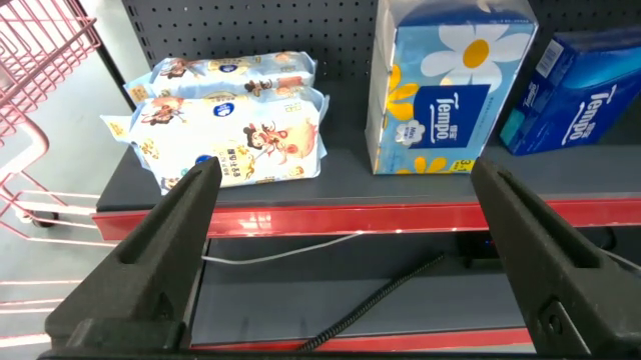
Operator: Pixel (100, 140) is how far from the camera?
Robot: approximately 124.3 cm
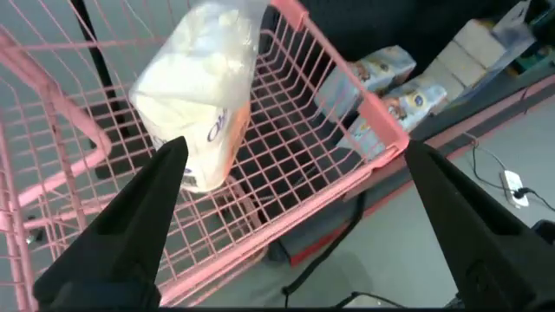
Operator: Pixel (198, 37) is how far from the camera?
Robot: approximately 26.4 cm
